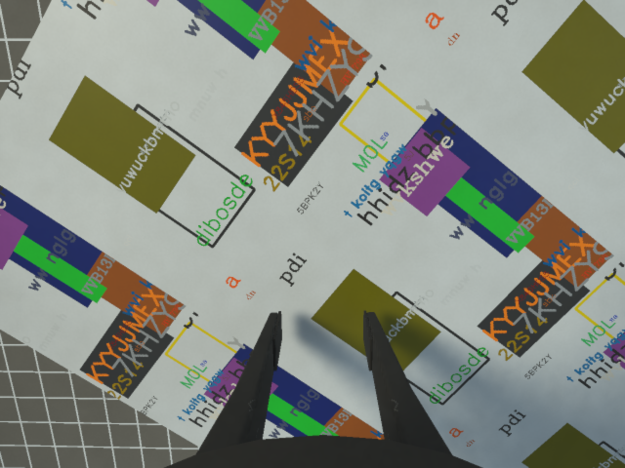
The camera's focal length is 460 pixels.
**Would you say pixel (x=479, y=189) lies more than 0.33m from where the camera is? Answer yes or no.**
No

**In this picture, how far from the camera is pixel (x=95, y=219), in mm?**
155mm

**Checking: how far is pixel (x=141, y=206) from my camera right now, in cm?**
15.3cm

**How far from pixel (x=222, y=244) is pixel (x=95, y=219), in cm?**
4.3cm

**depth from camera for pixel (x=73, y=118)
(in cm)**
14.5cm

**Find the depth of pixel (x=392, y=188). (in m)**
0.150m

